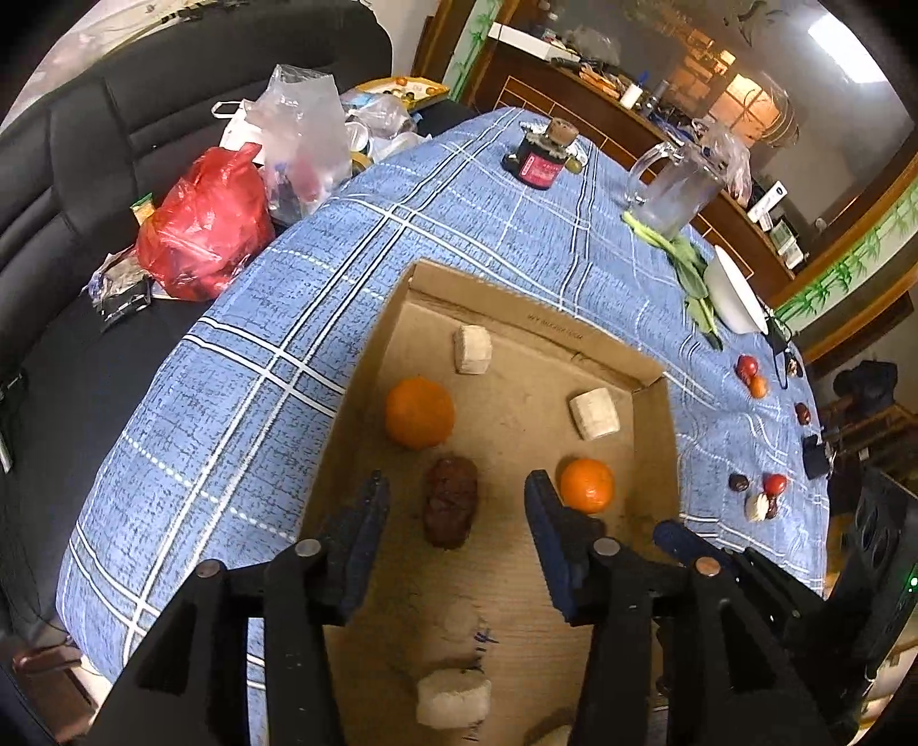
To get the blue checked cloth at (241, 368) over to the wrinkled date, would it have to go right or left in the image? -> Right.
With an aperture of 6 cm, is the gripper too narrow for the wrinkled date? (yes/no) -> No.
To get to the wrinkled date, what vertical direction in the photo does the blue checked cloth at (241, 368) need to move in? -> Down.
